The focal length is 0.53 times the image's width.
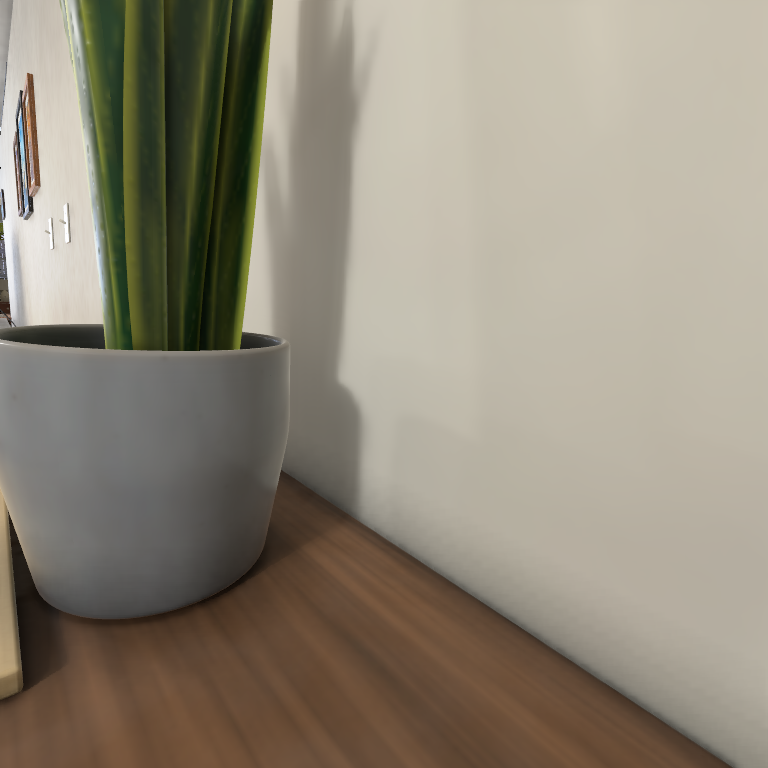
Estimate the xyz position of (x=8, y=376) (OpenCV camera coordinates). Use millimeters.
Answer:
(-156, -3, 178)

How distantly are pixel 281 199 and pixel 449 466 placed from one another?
0.920 feet

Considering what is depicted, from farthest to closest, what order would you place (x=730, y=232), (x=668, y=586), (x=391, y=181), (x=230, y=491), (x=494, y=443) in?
(x=391, y=181), (x=494, y=443), (x=230, y=491), (x=668, y=586), (x=730, y=232)

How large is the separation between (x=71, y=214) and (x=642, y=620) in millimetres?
1633

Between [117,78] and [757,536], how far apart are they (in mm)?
320

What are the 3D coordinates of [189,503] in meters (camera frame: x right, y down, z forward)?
(-0.091, 0.056, 0.200)

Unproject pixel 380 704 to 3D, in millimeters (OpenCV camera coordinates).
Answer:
(-1, 133, 177)

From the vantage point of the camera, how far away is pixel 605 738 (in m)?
0.169

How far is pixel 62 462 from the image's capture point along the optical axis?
0.585 feet

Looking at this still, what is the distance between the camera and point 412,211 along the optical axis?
267 mm

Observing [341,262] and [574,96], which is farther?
[341,262]

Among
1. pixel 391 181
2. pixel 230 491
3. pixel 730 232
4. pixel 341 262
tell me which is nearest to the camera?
pixel 730 232

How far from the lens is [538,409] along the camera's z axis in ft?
0.701

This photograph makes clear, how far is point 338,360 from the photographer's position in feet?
1.100

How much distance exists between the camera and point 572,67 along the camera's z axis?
190mm

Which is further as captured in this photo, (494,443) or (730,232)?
(494,443)

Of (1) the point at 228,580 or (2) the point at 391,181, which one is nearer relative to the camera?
(1) the point at 228,580

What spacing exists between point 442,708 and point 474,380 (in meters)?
0.153

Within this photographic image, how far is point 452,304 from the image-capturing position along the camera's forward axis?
24.9cm

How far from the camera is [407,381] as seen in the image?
11.04 inches

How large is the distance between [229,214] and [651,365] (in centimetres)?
22.8

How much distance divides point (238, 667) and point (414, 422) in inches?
6.25

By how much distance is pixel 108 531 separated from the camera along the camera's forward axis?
0.190m
